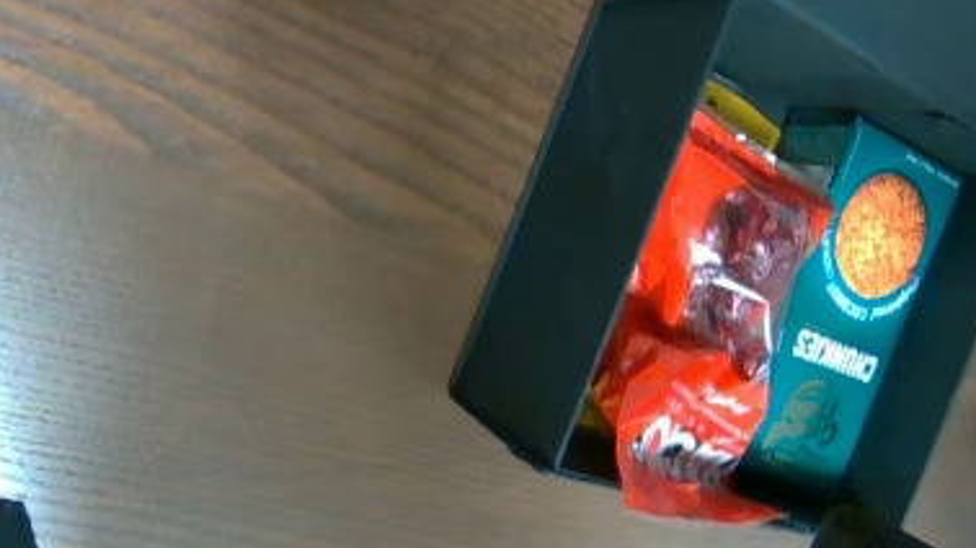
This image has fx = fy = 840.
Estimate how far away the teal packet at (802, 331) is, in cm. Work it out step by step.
True size ≈ 16.1 cm
Edge pixels: (747, 471), (882, 133)
Size in pixels = sqrt((882 - 747)^2 + (471 - 133)^2) = 364 px
Distance from the camera = focal length * true size / size in pixels = 840 * 16.1 / 364 = 37.2 cm
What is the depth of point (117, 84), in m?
0.292
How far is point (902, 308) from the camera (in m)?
0.389
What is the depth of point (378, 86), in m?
0.327
